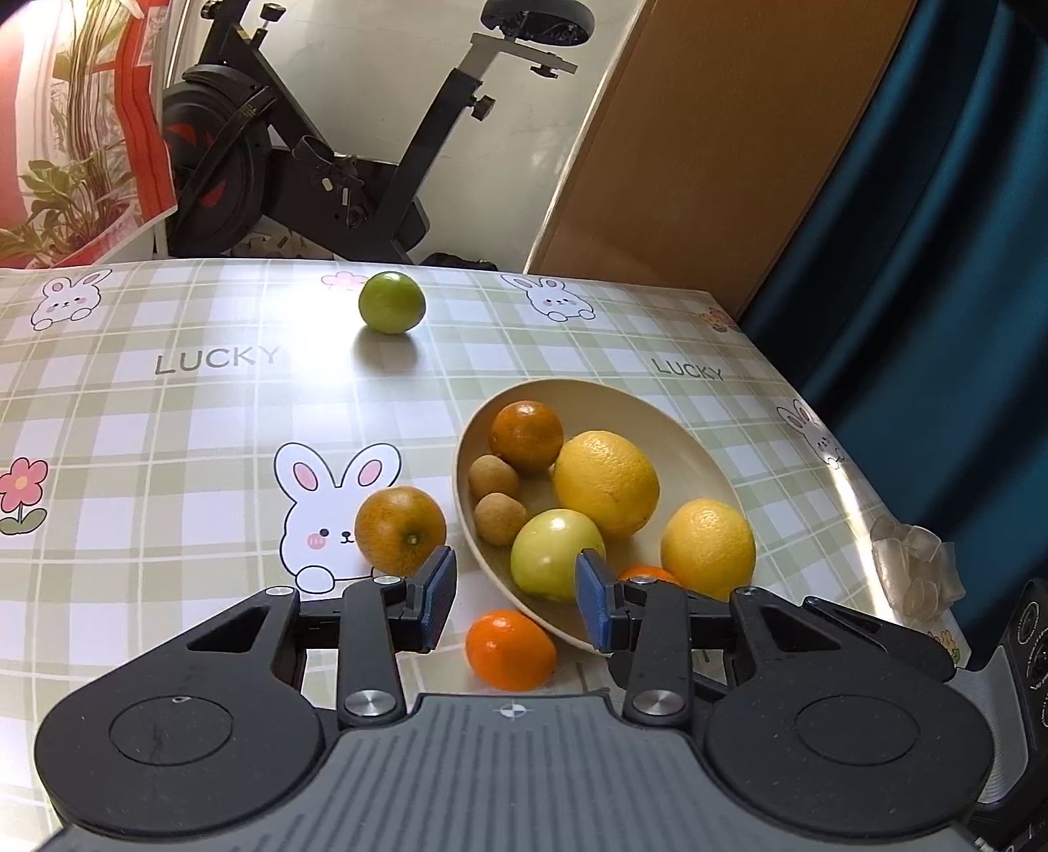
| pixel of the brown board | (707, 145) |
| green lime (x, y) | (391, 303) |
